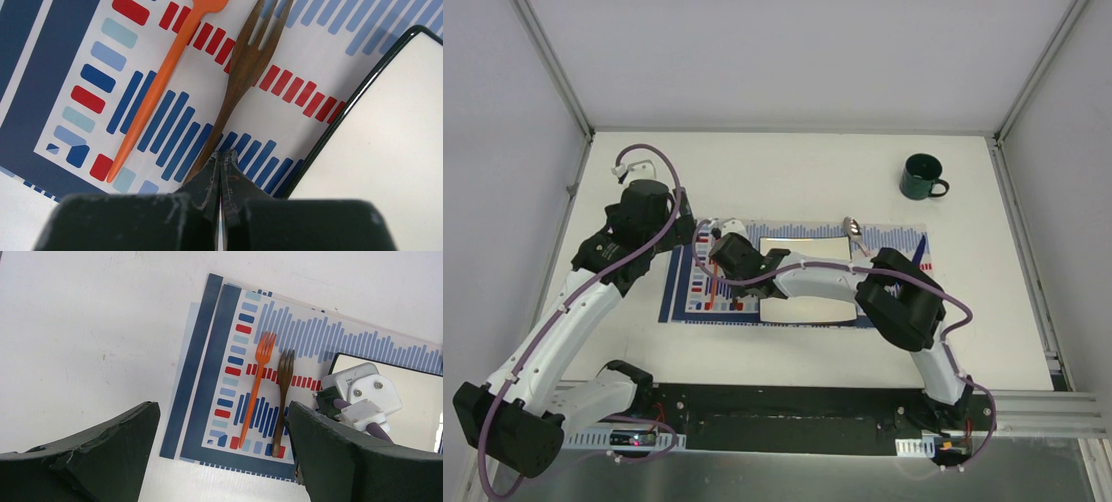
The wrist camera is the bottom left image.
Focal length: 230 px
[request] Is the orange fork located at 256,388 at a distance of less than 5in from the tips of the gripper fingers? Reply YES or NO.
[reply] NO.
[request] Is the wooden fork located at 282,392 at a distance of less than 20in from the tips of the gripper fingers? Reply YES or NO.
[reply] YES.
